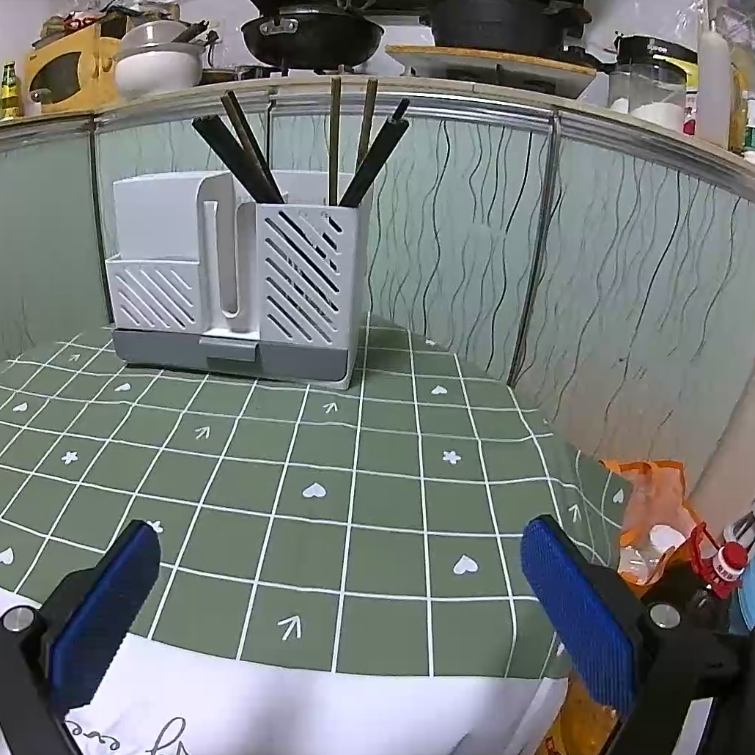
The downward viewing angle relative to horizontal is 30°.
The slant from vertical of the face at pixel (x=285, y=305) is 0°.
